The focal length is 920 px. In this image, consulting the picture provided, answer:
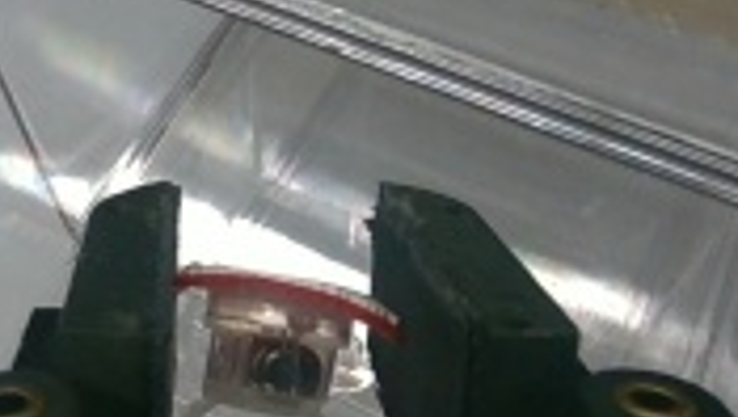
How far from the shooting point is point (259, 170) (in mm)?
362

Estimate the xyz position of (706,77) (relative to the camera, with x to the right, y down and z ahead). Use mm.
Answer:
(131, -52, 395)

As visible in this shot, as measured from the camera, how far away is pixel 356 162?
36.8 cm

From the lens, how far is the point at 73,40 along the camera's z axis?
19.1cm

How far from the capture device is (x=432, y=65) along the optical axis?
11.5cm

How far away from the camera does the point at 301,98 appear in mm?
382

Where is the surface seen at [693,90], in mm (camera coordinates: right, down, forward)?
(125, -47, 391)

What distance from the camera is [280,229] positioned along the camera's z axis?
13.70 inches

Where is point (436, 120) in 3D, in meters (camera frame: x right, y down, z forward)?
(0.026, -0.036, 0.380)

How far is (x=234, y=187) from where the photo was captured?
358 millimetres

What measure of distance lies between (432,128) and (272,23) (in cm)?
26.2

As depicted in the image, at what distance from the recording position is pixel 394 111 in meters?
0.381

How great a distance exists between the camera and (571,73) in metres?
0.396
